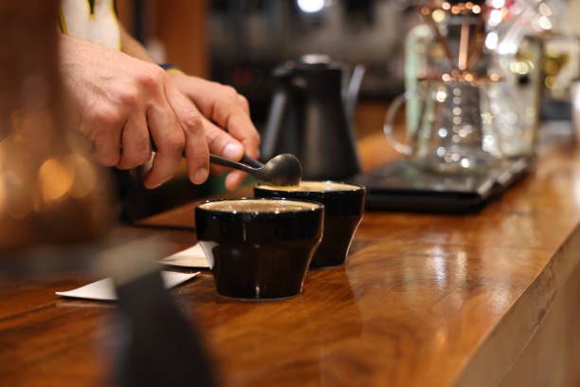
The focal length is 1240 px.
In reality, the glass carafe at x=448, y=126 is 133 millimeters wide.
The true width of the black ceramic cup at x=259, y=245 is 86 millimeters.
